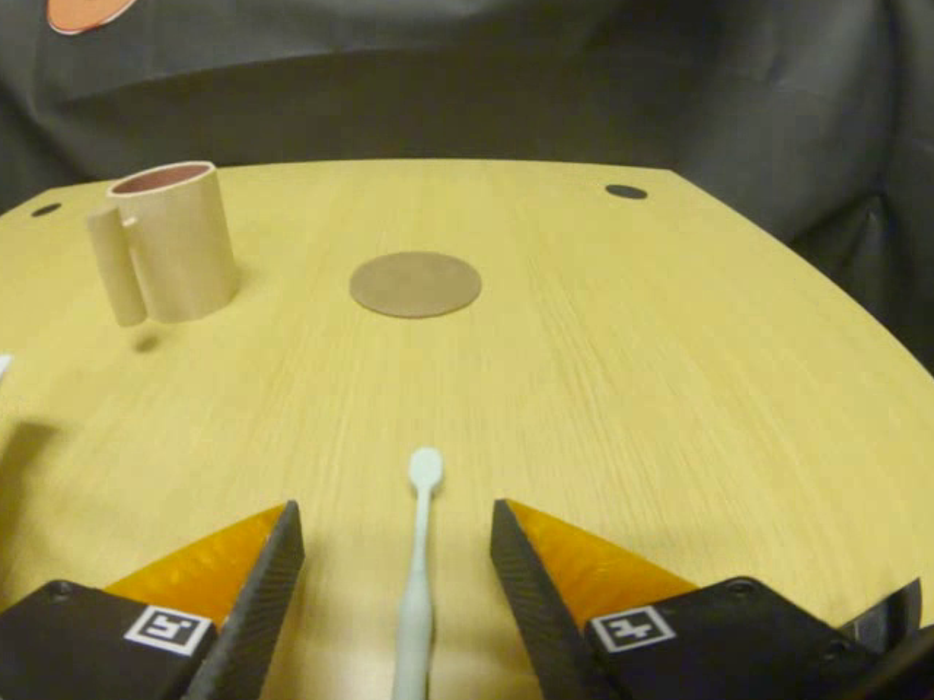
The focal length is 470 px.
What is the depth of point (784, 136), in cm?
47.4
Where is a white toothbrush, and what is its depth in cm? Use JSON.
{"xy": [416, 659], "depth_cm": 10.6}
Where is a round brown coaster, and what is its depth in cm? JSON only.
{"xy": [416, 285], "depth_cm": 33.5}
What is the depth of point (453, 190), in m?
0.53
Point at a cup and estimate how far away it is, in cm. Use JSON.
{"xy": [156, 226], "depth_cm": 25.4}
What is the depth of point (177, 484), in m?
0.18
